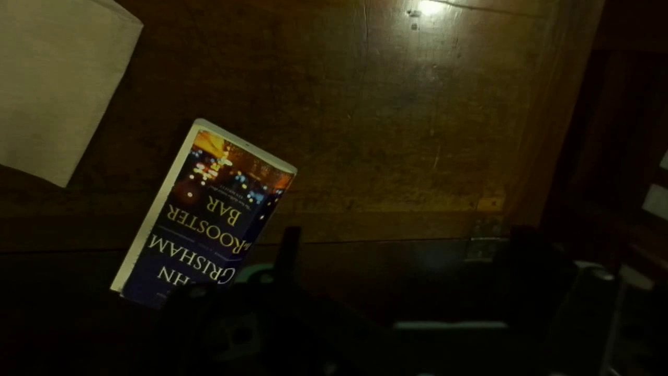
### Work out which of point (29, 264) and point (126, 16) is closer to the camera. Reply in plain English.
Point (126, 16).

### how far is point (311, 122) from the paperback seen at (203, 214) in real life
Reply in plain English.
They're about 5.5 inches apart.

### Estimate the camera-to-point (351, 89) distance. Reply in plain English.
I'd say 15.2 inches.

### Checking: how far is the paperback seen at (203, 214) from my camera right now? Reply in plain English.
It's roughly 14.6 inches from the lens.

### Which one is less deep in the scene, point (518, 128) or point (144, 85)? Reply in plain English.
point (144, 85)

